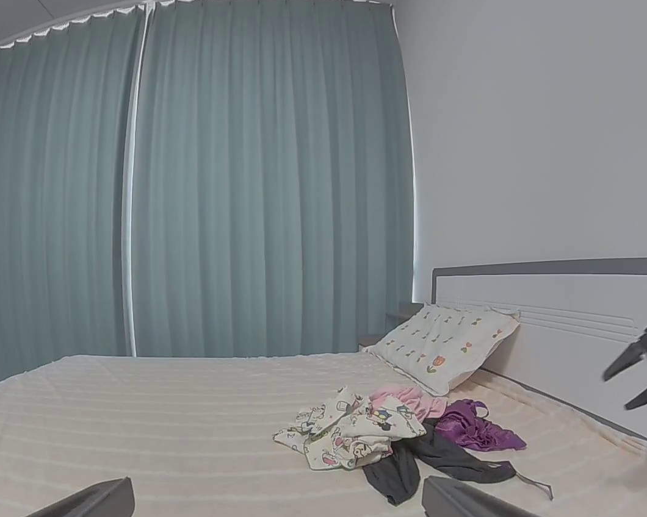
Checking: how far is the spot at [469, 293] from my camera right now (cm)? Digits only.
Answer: 138.6
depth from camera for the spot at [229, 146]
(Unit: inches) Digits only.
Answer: 75.1
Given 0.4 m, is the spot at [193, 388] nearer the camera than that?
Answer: no
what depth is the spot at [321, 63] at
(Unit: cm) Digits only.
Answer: 206.3
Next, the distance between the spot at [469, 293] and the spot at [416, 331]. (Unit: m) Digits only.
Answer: 0.300
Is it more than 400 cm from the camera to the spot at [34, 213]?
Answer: no
